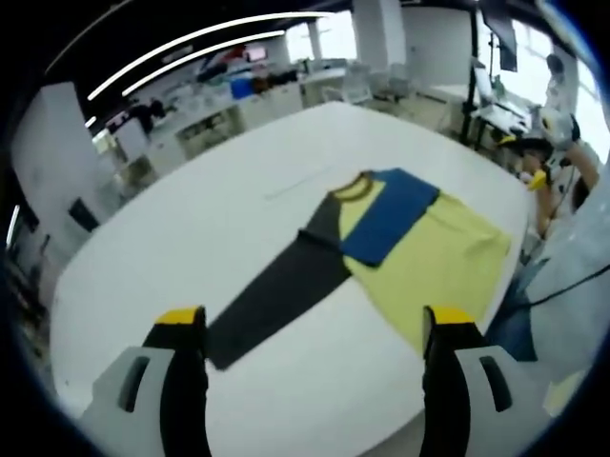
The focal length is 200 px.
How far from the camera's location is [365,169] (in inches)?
21.98

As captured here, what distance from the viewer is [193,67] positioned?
368.2 centimetres

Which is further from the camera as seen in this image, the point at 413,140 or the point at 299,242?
the point at 413,140

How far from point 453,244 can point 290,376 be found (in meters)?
0.393

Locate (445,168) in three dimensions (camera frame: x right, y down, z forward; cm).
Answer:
(41.8, -16.8, 52.0)

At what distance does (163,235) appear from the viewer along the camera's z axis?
50.2 centimetres

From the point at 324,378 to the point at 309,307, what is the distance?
126mm

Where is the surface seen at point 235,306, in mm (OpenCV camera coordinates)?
(-142, 156, 335)

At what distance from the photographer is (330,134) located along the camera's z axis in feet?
2.494

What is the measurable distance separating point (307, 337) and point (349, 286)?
0.114 meters

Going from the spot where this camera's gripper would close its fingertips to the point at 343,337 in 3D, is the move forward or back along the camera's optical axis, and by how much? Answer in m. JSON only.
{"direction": "forward", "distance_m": 0.152}

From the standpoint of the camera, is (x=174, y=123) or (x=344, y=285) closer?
(x=344, y=285)

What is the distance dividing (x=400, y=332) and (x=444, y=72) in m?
4.898

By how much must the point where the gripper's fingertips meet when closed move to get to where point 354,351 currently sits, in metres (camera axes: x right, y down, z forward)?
(0.066, 0.146, 0.133)

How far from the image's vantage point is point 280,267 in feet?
1.255

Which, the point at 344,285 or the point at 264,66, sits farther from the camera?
the point at 264,66

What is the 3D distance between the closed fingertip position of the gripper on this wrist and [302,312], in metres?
0.216

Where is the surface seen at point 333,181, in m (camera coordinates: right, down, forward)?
(0.056, -0.112, 0.542)

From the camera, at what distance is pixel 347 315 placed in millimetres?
300

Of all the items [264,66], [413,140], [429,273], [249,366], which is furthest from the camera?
[264,66]

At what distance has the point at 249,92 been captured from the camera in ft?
6.383

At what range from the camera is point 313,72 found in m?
2.792

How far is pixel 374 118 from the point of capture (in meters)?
0.843

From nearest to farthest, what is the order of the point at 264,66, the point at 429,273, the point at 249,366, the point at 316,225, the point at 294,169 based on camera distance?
the point at 249,366 < the point at 429,273 < the point at 316,225 < the point at 294,169 < the point at 264,66

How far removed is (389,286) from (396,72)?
365.9 centimetres

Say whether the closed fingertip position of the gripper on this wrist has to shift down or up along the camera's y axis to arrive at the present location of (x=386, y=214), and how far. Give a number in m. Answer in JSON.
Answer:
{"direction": "up", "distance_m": 0.068}

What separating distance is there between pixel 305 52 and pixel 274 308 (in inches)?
257.49
